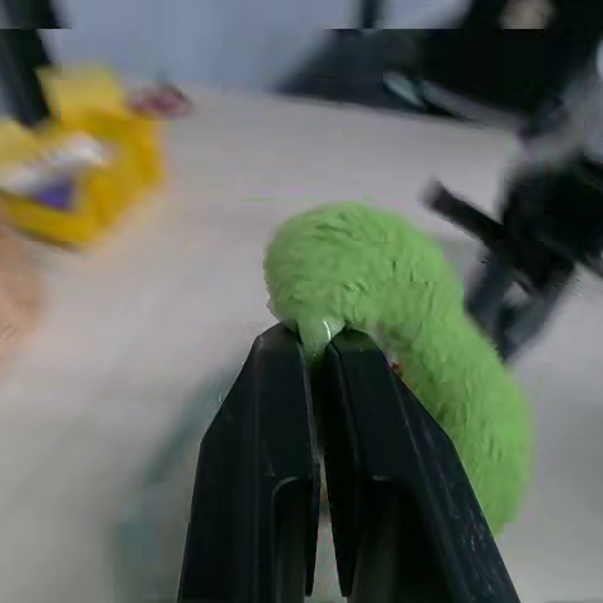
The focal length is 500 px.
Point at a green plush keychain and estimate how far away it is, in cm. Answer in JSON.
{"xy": [347, 264], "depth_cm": 9.3}
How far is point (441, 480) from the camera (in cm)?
6.0
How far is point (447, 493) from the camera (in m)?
0.059
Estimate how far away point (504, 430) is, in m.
0.101
